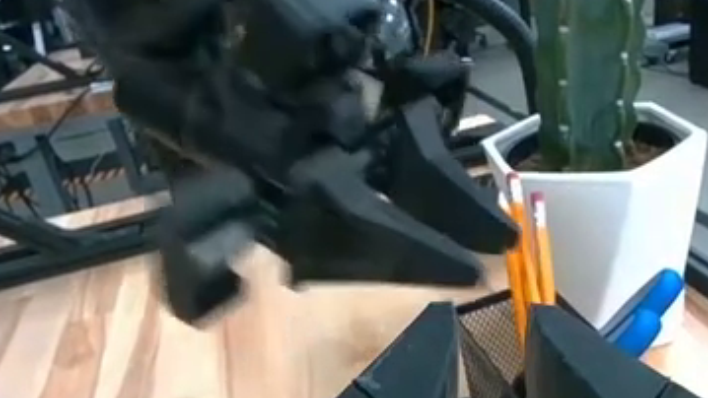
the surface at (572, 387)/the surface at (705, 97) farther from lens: surface at (705, 97)
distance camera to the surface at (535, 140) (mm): 441
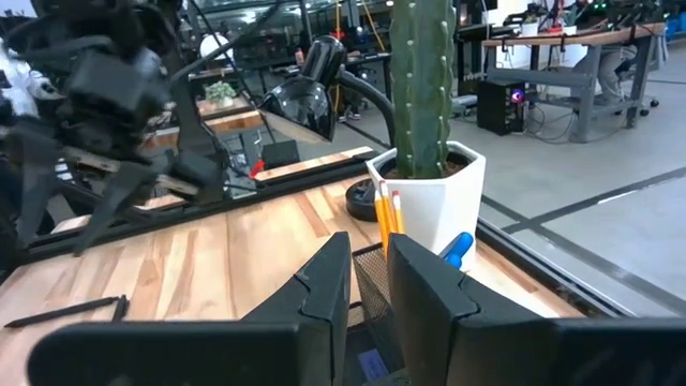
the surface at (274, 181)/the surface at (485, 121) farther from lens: surface at (485, 121)
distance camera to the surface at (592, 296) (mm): 353
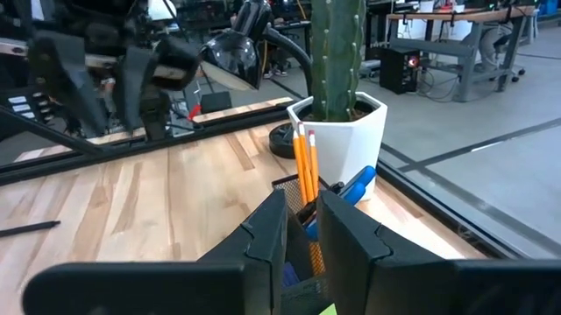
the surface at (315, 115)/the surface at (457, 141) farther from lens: surface at (457, 141)
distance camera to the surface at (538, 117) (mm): 2477
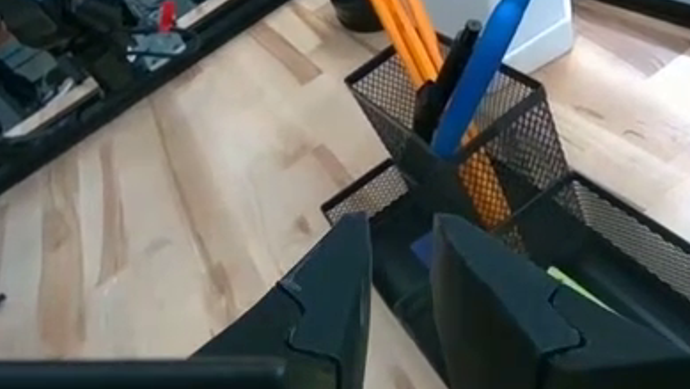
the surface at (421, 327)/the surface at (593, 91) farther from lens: surface at (593, 91)
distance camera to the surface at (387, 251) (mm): 342
